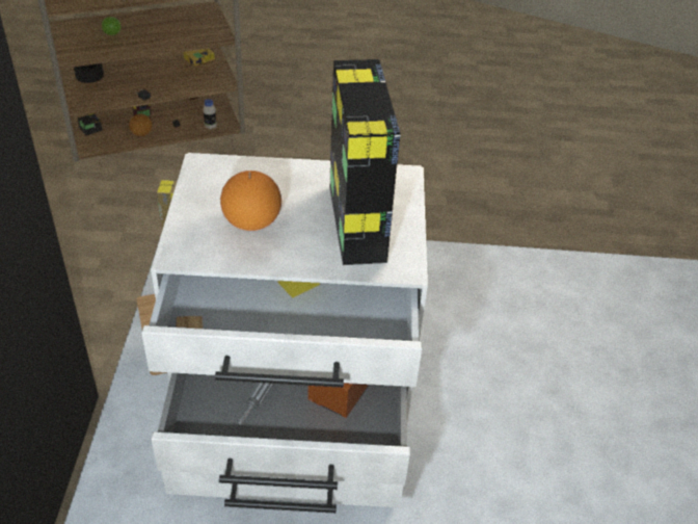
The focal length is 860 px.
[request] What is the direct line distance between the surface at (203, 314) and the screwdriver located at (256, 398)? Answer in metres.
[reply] 0.17 m
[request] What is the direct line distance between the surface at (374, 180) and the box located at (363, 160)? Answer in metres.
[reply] 0.03 m
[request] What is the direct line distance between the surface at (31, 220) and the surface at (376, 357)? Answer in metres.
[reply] 0.97 m
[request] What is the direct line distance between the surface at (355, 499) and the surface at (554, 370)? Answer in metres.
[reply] 0.51 m
